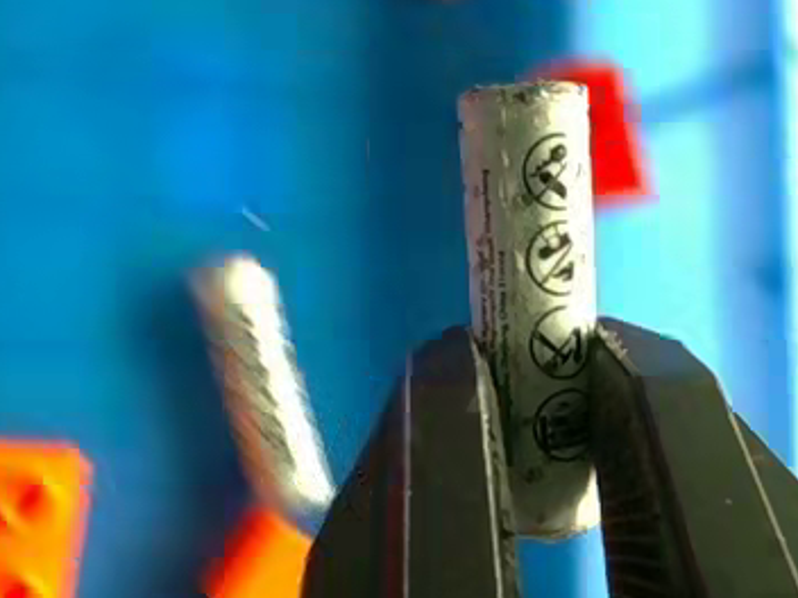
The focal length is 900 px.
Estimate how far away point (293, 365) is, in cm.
16.5
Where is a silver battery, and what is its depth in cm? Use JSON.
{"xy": [524, 132], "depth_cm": 8.8}
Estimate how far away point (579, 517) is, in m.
0.093
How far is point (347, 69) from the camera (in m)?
0.181
